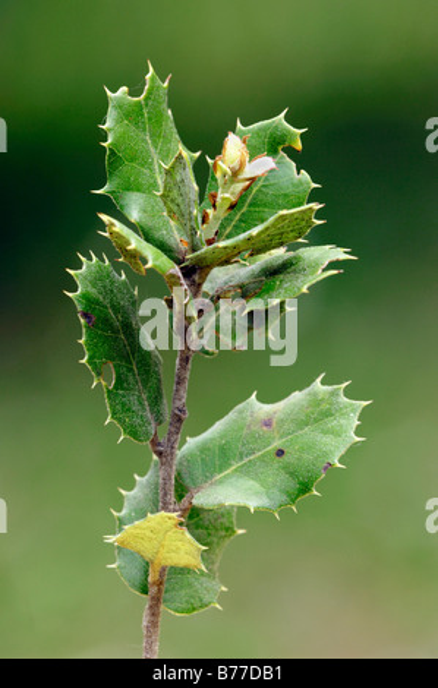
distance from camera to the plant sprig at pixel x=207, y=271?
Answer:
22.1 cm.
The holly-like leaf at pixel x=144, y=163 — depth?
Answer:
22.8 cm.
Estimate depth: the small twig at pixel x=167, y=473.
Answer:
22.0 cm.
